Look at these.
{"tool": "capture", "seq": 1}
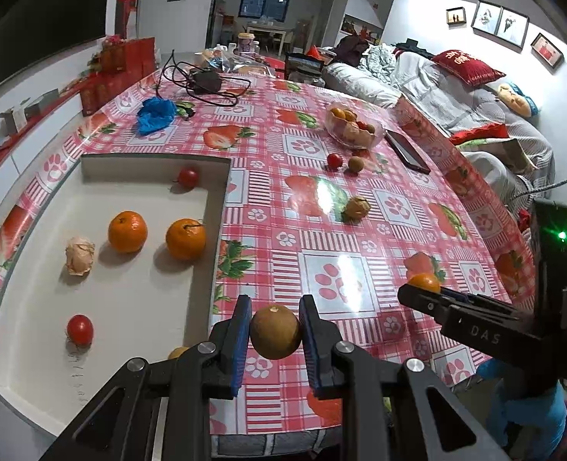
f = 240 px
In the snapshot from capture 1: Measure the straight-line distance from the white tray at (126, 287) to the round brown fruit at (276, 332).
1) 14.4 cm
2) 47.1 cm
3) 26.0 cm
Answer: 1
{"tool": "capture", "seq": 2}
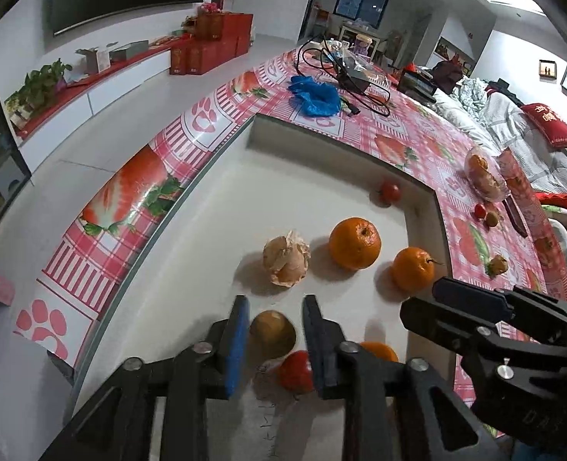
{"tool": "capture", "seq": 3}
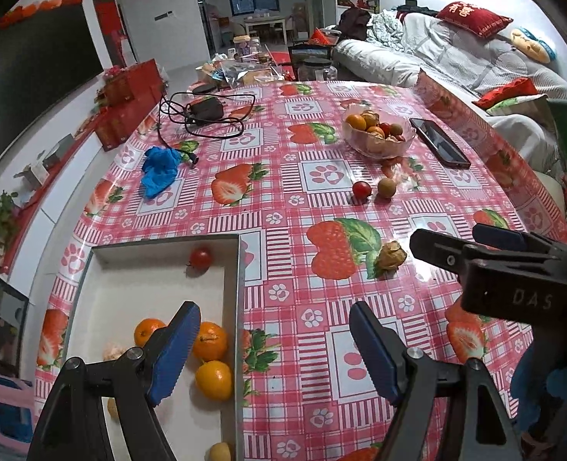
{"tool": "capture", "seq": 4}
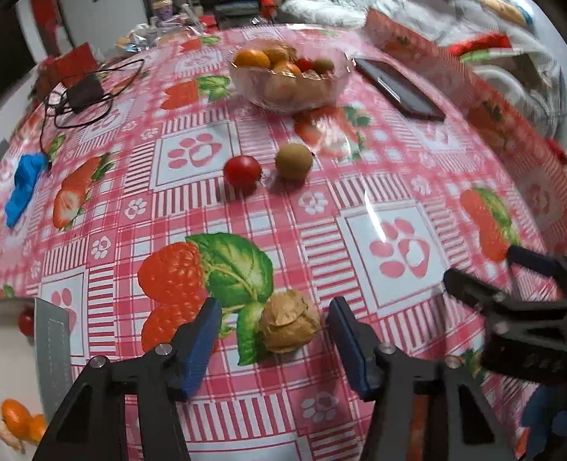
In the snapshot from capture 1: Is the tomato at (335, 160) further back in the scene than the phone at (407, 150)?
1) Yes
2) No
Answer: 2
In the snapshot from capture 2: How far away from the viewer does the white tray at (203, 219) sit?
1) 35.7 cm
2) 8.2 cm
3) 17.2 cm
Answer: 3
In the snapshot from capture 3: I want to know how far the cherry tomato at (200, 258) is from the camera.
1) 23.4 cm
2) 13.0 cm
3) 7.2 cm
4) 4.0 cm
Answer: 1
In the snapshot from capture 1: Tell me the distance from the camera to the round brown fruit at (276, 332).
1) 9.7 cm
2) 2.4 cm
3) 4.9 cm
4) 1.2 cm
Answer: 1
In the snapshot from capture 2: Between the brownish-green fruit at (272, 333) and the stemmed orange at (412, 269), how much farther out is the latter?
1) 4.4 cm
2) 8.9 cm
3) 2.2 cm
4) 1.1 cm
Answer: 1
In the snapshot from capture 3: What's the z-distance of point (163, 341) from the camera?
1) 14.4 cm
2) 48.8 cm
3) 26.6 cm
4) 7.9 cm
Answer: 4
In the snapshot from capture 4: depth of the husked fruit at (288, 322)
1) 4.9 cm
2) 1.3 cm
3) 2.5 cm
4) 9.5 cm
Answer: 4
